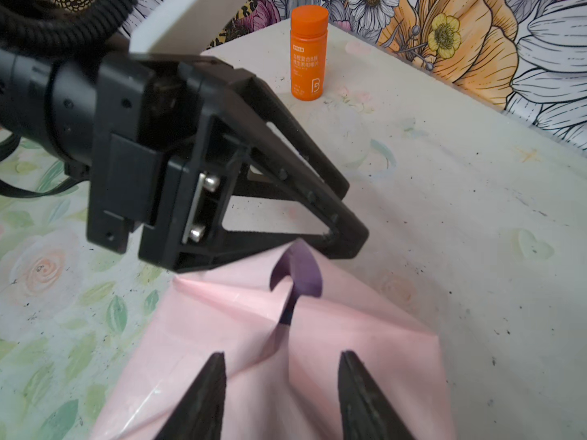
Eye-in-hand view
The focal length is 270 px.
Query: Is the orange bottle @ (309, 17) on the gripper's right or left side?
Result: right
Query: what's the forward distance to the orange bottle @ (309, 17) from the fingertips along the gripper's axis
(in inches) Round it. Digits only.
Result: 14
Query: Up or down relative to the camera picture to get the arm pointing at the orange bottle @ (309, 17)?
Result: up
